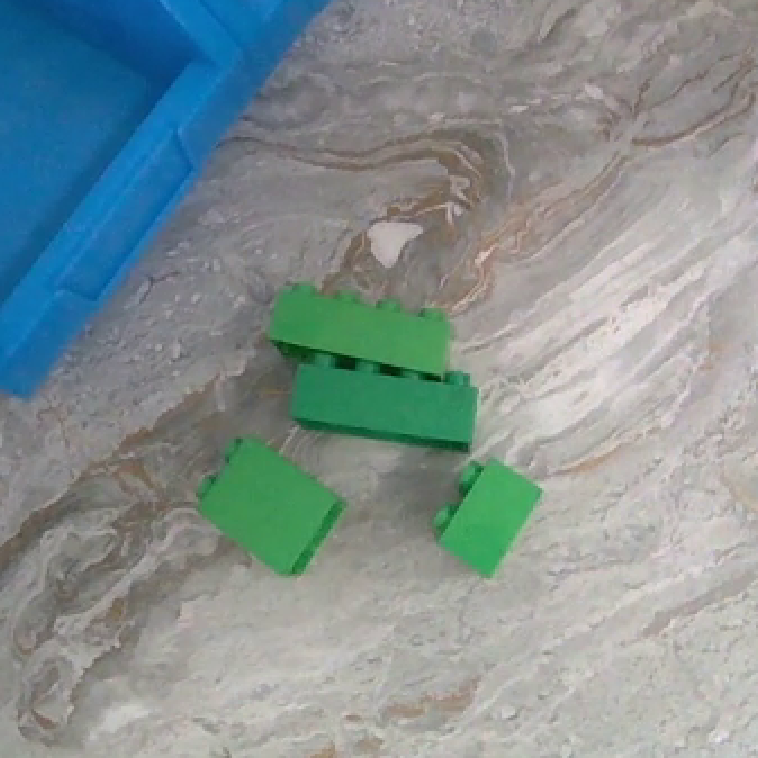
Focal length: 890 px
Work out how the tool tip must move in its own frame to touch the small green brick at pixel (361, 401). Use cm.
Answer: right by 0.7 cm, down by 10.7 cm and forward by 18.5 cm
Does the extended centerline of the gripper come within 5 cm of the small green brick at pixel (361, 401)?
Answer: no
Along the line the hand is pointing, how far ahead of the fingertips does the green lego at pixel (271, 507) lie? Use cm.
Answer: 16.2 cm
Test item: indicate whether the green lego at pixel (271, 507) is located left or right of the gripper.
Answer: left
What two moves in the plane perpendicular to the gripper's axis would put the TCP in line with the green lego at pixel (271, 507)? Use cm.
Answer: left by 2.3 cm and down by 13.4 cm
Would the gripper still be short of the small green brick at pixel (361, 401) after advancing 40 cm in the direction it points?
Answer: no
